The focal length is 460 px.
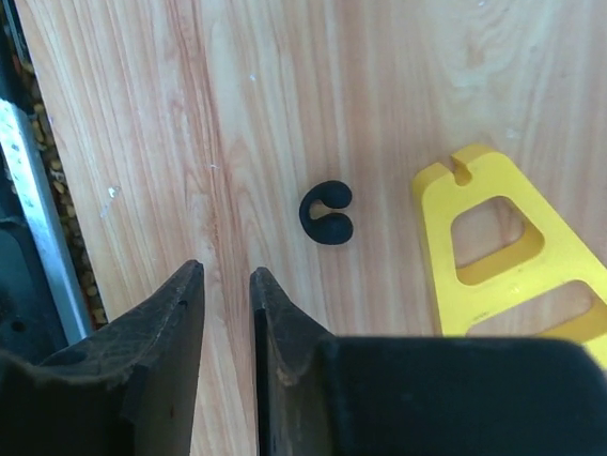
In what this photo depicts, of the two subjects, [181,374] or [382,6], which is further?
[382,6]

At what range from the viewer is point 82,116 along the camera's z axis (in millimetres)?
177

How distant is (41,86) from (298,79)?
0.103m

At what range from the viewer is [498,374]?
0.116ft

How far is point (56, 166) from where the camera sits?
0.634 feet

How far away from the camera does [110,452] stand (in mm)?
58

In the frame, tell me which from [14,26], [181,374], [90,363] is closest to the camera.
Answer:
[90,363]

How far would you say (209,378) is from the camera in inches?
9.16

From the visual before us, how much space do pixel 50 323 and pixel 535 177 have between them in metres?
0.229

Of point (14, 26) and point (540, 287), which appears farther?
point (540, 287)

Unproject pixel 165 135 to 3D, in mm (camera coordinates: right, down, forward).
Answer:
(-57, -38, 183)

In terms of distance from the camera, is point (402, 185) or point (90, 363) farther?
point (402, 185)

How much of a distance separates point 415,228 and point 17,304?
18.8cm

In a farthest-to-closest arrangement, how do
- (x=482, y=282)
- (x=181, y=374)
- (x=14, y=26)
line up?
1. (x=482, y=282)
2. (x=14, y=26)
3. (x=181, y=374)

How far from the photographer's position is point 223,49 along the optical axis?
17.3cm

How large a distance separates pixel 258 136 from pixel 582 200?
0.466ft

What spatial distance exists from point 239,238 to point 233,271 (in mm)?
17

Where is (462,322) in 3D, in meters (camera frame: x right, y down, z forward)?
(0.069, 0.041, 0.212)

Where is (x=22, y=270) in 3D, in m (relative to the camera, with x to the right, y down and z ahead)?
(-0.129, 0.020, 0.196)

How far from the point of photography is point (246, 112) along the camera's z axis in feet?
0.601

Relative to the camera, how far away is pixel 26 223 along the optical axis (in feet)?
0.639

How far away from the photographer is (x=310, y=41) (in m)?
0.175

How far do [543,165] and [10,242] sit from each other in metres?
0.234
